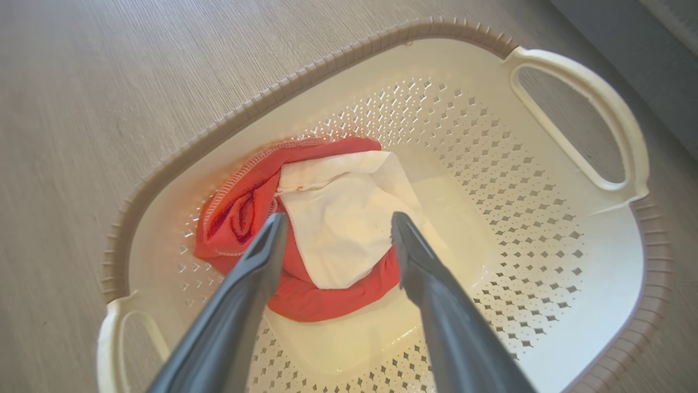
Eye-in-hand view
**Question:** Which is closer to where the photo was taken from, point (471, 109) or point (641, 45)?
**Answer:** Point (471, 109).

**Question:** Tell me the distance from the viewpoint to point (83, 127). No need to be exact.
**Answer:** Around 35 cm.

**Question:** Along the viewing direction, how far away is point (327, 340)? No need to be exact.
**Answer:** Around 27 cm.

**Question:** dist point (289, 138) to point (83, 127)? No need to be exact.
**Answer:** Around 36 cm.

